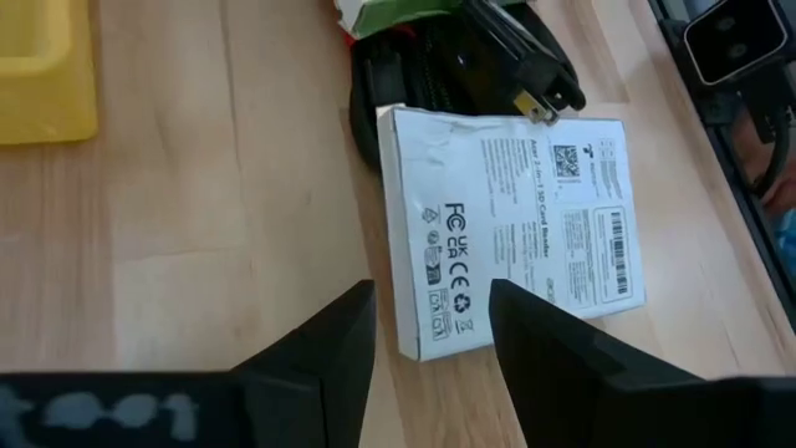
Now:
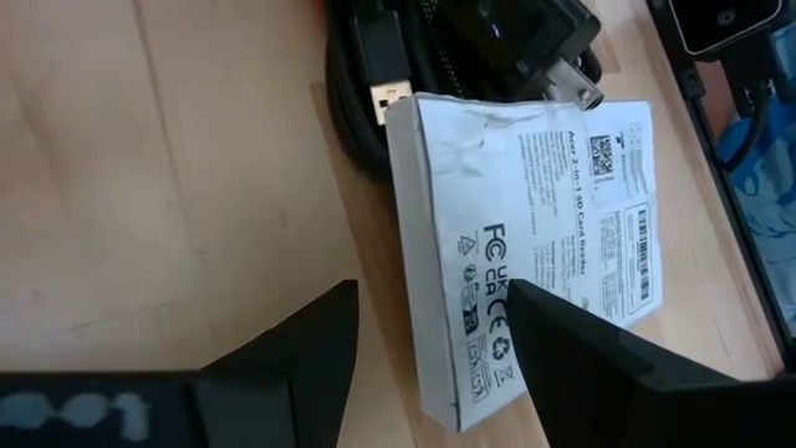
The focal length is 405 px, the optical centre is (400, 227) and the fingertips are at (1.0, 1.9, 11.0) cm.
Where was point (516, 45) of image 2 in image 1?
[487, 75]
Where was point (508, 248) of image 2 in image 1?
[467, 223]
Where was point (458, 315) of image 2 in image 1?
[421, 267]
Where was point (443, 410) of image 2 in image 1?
[410, 345]
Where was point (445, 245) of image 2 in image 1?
[411, 213]
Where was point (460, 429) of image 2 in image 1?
[420, 359]
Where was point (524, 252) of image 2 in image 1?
[483, 228]
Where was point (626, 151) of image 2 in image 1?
[596, 160]
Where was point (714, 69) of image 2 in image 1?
[736, 99]
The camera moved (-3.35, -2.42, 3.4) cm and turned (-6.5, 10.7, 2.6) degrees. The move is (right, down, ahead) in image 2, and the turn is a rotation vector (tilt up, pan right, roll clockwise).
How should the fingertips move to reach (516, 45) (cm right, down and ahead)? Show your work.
Match in image 1: (487, 75)
Lens distortion: small
With the camera's turn undone = (487, 75) rotated by (6.5, -10.7, -2.6) degrees = (404, 22)
Shift in x = 404 - 516 = -112 px
Pixels from centre = 404 - 400 = 4 px
Depth = (focal length × move right - pixels from centre × move ahead) / shift = (405 × (-3.35) - 4 × 3.4) / (-112) = (-1356.75 - 13.6) / (-112) = -1370.35 / (-112) = 12.2 cm
Right of the camera = (x - centre x) × depth / focal length = (516 - 400) × 12.2 / 405 = 3.5 cm
Down from the camera = (y - centre y) × depth / focal length = (45 - 227) × 12.2 / 405 = -5.5 cm
From the fingertips = (right, down, depth) - fingertips = (3.5, -5.5, 12.2) - (1.0, 1.9, 11.0) = (2.5, -7.4, 1.2) cm
Between the fingers? no
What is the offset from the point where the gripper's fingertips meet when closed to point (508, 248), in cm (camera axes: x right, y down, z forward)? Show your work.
Match in image 1: (467, 223)
Lens distortion: small
With the camera's turn undone = (467, 223) rotated by (6.5, -10.7, -2.6) degrees = (390, 176)
Shift in x = 390 - 508 = -118 px
Pixels from centre = 390 - 400 = -10 px
Depth = (focal length × move right - pixels from centre × move ahead) / shift = (405 × (-3.35) - (-10) × 3.4) / (-118) = (-1356.75 - (-34)) / (-118) = -1322.75 / (-118) = 11.2 cm
Right of the camera = (x - centre x) × depth / focal length = (508 - 400) × 11.2 / 405 = 3.0 cm
Down from the camera = (y - centre y) × depth / focal length = (248 - 227) × 11.2 / 405 = 0.6 cm
From the fingertips = (right, down, depth) - fingertips = (3.0, 0.6, 11.2) - (1.0, 1.9, 11.0) = (2.0, -1.3, 0.2) cm
Between the fingers? maybe
